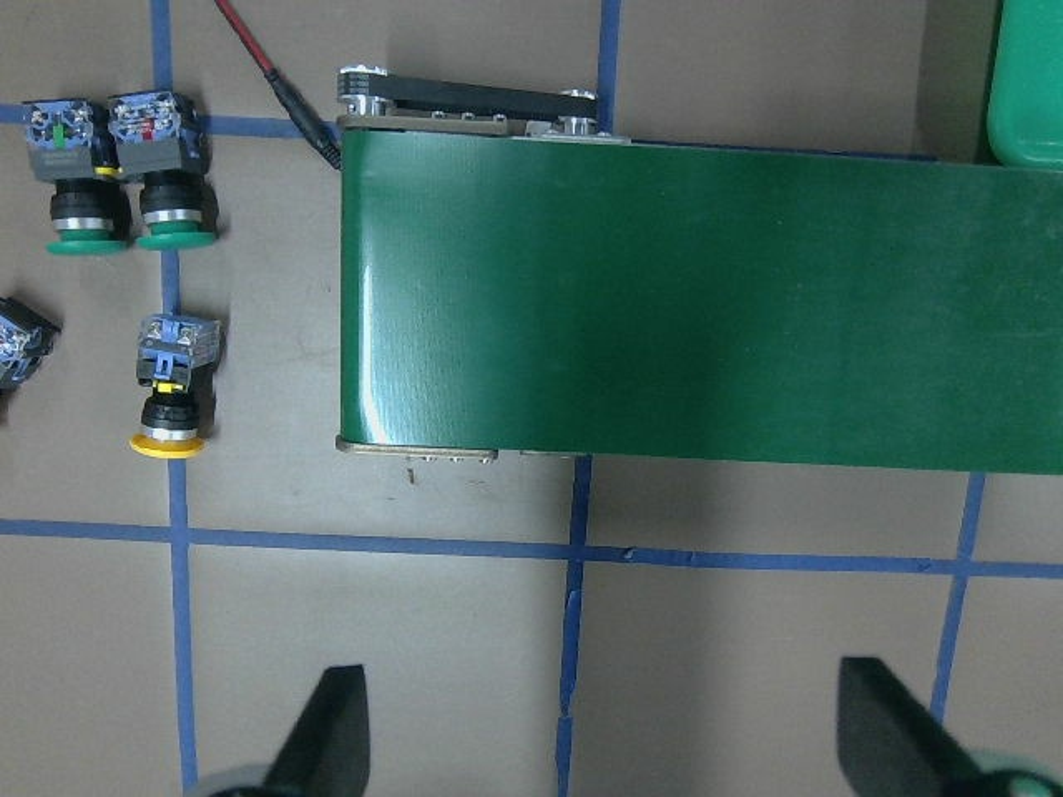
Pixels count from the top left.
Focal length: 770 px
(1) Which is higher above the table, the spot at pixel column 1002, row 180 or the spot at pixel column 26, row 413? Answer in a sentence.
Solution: The spot at pixel column 1002, row 180 is higher.
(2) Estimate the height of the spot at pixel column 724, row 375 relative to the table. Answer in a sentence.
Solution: Its height is 7.3 centimetres.
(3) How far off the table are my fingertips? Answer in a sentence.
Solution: The tips are 30.0 centimetres up.
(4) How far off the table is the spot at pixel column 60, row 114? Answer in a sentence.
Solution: Its height is 2.4 centimetres.
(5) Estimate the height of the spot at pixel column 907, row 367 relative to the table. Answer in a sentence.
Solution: Its height is 7.2 centimetres.
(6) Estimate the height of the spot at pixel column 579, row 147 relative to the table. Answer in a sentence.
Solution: It's 7.3 centimetres up.
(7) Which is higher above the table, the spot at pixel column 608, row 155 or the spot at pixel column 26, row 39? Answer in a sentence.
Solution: It's the spot at pixel column 608, row 155.
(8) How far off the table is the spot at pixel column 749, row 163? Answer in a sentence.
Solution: Its height is 7.2 centimetres.
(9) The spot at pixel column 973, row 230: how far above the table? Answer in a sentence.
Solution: Its height is 7.1 centimetres.
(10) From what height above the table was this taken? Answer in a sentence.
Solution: It's 44.6 centimetres up.
